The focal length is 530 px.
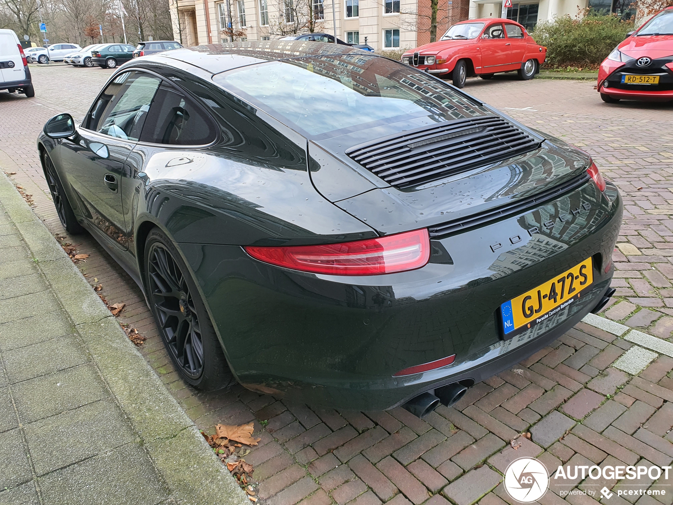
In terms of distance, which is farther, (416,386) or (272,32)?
(272,32)

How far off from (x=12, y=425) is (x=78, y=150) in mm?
1948

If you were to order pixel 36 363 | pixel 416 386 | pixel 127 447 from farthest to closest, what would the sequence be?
pixel 36 363 → pixel 127 447 → pixel 416 386

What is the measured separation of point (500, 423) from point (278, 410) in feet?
3.18

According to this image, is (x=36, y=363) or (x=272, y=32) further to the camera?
(x=272, y=32)

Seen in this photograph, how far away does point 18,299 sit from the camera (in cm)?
344

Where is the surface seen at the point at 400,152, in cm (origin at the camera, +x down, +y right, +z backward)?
(-38, 25, -204)

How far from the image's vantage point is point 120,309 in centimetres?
341

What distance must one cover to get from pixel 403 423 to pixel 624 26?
1926cm

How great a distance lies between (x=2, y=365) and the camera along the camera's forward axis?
276 cm

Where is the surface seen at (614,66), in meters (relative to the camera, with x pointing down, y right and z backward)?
(-3.21, 4.81, -9.12)

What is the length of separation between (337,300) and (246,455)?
0.89 metres

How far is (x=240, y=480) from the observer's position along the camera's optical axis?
2.02m

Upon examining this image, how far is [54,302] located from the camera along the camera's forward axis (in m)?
3.38

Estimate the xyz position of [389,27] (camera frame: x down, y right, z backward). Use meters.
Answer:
(-13.19, 3.13, -30.92)

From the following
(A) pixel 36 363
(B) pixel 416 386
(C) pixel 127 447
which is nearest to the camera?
(B) pixel 416 386

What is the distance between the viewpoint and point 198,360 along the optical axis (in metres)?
2.44

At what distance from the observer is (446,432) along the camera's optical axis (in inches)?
86.9

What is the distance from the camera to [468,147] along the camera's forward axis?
214cm

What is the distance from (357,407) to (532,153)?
1.29m

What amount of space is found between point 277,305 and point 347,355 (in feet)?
0.97

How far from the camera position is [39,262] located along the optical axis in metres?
3.98

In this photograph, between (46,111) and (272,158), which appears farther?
(46,111)
